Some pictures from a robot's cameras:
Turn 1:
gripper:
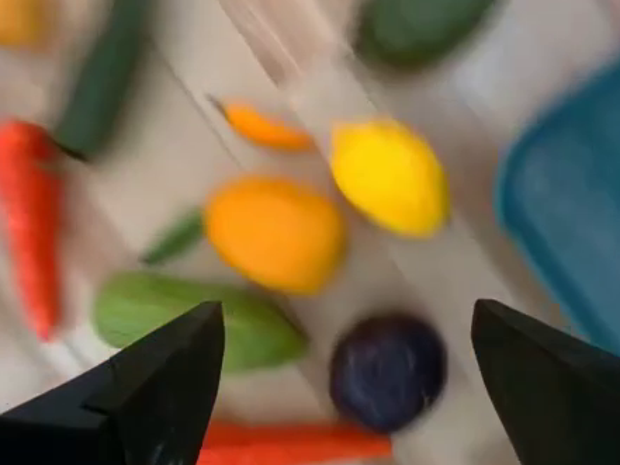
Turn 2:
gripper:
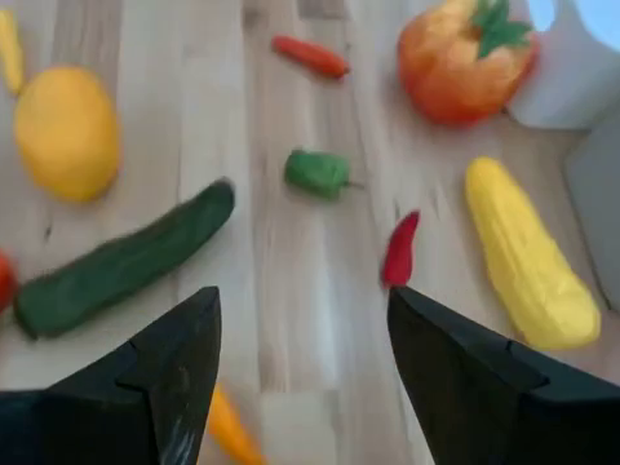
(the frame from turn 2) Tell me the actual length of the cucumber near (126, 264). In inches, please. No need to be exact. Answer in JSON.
{"value_in": 5}
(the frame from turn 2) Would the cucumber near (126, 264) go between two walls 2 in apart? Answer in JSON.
{"value": true}
